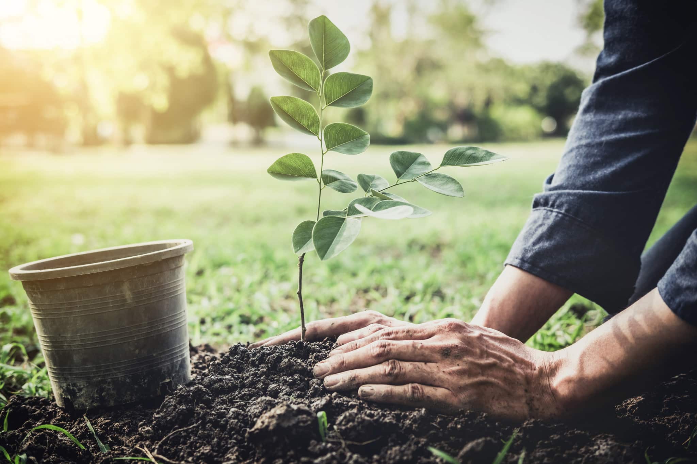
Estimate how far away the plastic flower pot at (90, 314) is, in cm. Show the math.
Edge pixels: (9, 273), (184, 273)
Physical span ≈ 14.4 cm
Span in the image = 184 − 9 = 175 px
Focal length ≈ 770 px
Depth = focal length × physical span ÷ span in the image = 770 × 14.4 ÷ 175 = 63.4 cm
